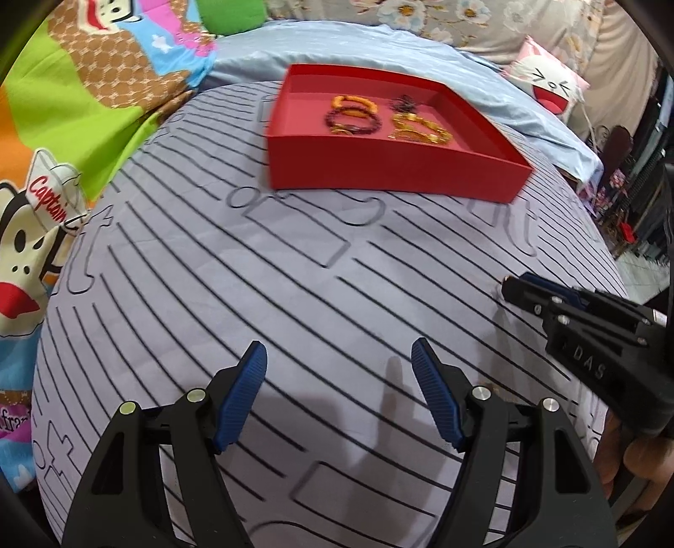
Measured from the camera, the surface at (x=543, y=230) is 214 mm away.
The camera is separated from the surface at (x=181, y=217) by 175 mm.
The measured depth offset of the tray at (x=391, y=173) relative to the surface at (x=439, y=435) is 72 mm.
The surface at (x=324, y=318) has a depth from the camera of 148 mm.
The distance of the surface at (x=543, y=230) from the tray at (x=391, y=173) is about 186 mm.
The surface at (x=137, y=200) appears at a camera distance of 180 mm.
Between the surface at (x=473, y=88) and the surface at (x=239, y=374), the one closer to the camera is the surface at (x=239, y=374).
